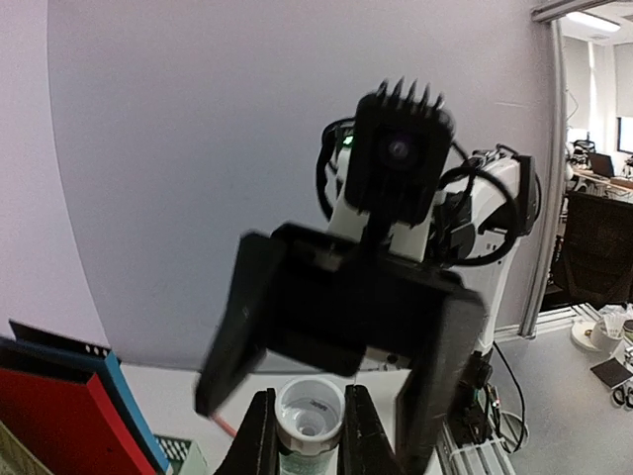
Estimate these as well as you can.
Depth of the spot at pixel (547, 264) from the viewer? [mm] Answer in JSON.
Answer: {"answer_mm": 626}
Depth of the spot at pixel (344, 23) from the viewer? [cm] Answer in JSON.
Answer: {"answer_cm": 51.0}
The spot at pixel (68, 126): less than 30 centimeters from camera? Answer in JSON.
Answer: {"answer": false}
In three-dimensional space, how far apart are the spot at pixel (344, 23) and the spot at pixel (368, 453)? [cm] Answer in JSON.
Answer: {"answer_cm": 61.1}
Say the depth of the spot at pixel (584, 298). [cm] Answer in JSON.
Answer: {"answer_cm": 139.1}
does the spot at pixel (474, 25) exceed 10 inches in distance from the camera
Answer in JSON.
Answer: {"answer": true}
